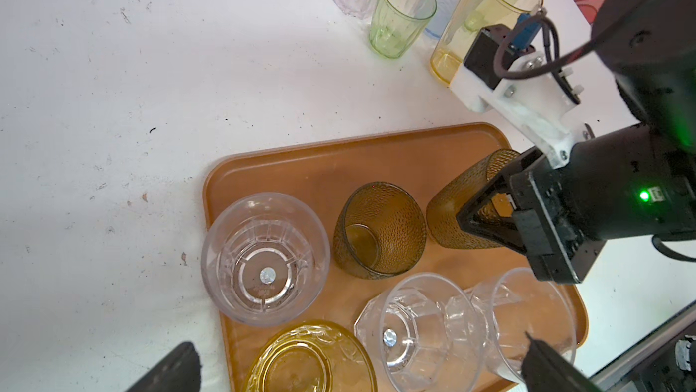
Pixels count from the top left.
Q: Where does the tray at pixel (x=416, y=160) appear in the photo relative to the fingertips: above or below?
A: In the photo, the tray at pixel (x=416, y=160) is above the fingertips.
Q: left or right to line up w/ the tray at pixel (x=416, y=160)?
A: That's right.
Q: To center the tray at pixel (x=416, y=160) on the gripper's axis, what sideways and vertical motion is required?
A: It's 7.1 cm right and 8.3 cm down.
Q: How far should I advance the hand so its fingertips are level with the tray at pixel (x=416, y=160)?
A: Approx. 30.8 cm.
